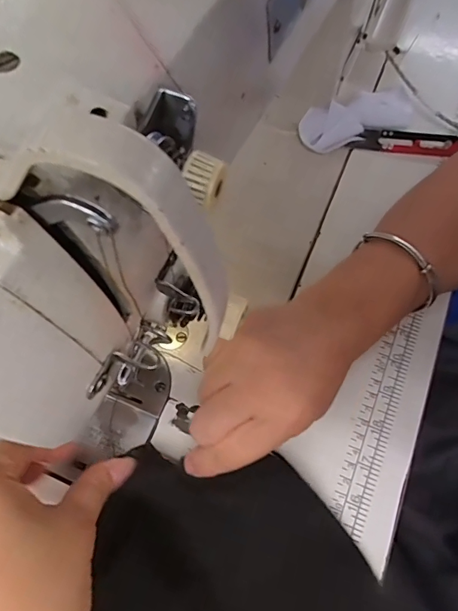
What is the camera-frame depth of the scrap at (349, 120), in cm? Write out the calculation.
Edges: (298, 136), (411, 101)
True size across the view: about 10.5 cm
Size in the image = sqrt((411 - 298)^2 + (136 - 101)^2) = 118 px
Focal length: about 430 px
Distance = focal length * true size / size in the image = 430 * 10.5 / 118 = 38.3 cm
